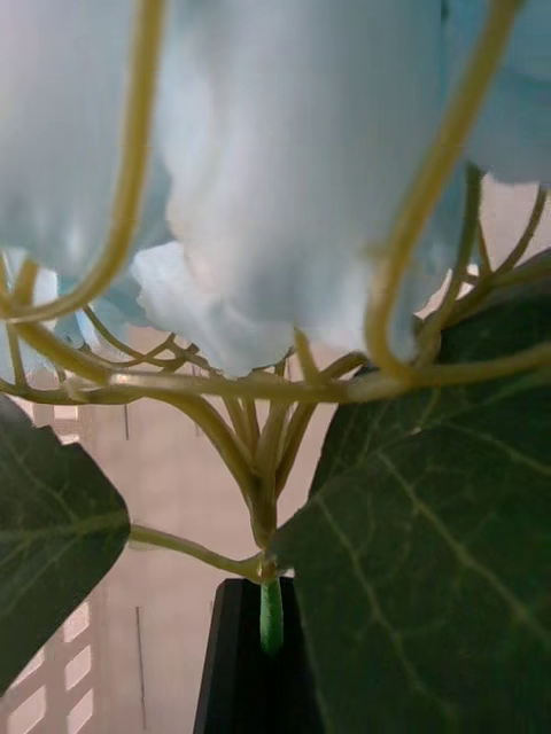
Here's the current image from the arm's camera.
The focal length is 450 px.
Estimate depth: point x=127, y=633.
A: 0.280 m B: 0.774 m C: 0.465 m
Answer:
A
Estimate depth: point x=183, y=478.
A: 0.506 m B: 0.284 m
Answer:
B
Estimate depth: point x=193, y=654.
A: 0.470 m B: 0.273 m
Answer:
B
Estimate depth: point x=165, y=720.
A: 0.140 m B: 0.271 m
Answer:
B
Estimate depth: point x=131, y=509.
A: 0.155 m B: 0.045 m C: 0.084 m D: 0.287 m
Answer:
D
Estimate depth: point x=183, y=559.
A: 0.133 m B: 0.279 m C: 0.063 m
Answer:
B
